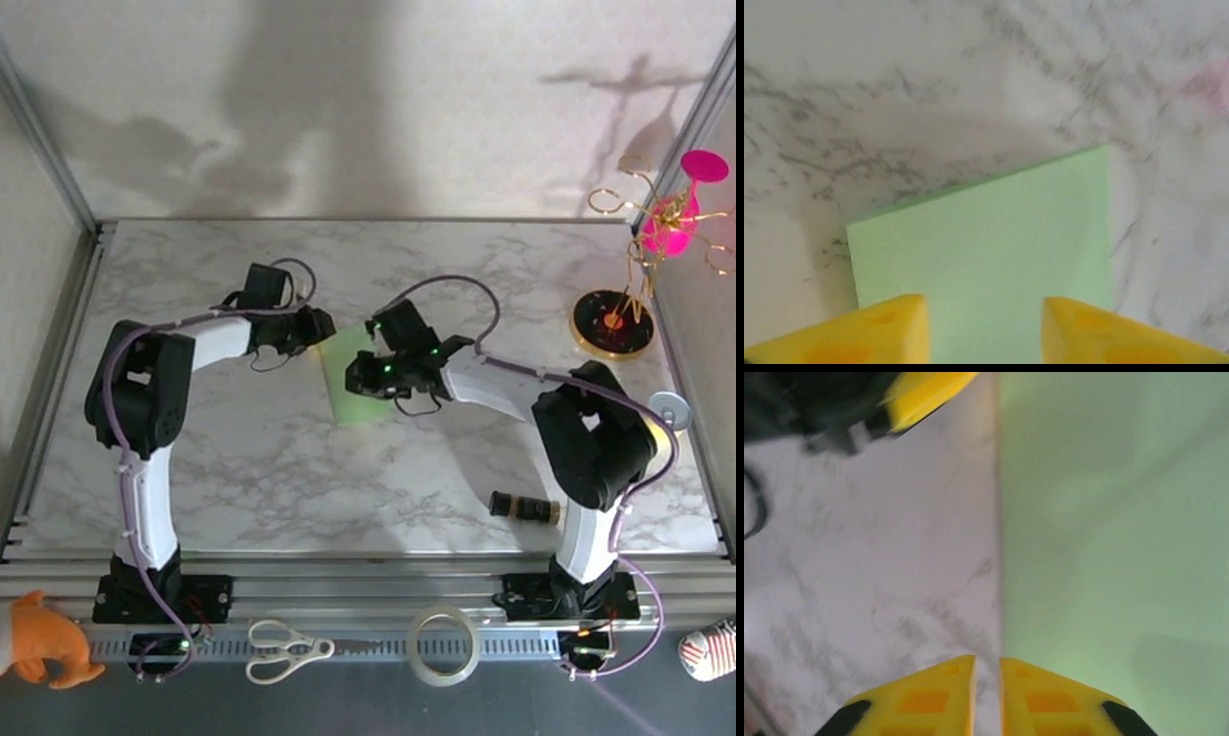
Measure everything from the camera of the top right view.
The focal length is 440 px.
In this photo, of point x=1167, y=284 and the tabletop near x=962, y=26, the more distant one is point x=1167, y=284.
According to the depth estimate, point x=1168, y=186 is one hundred eighty-seven millimetres from the camera.
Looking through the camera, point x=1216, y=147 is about two hundred fourteen millimetres away.
